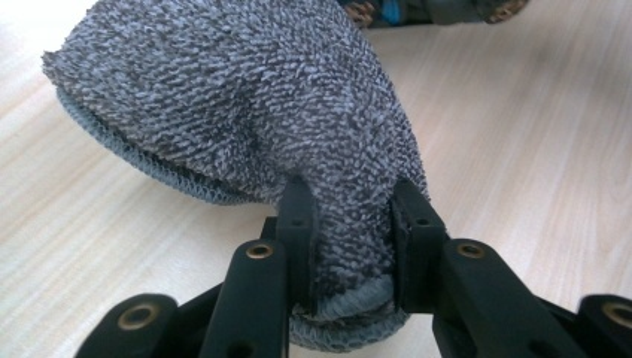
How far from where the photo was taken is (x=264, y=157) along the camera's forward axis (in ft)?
0.323

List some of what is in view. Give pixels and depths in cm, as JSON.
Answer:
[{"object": "grey cloth", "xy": [246, 97], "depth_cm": 9.3}]

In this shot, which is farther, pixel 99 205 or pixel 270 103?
pixel 99 205

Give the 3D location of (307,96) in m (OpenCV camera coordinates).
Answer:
(-0.002, -0.024, 0.092)

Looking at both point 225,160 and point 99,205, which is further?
point 99,205

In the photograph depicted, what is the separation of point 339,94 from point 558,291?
0.558 ft

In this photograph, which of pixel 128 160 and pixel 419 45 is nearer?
pixel 128 160

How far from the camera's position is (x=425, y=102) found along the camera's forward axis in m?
0.203

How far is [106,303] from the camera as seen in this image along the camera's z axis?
13.6 centimetres

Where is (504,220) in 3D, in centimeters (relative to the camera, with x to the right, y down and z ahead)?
(10.7, 2.3, 18.3)

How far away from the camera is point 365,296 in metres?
0.082

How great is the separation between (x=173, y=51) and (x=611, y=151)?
26.8 centimetres

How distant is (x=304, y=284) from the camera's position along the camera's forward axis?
76mm

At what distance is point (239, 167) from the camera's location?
98 millimetres

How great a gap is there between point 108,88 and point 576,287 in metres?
0.234

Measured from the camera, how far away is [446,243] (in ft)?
0.245

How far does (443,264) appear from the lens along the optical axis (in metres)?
0.072

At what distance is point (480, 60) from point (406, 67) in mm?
59
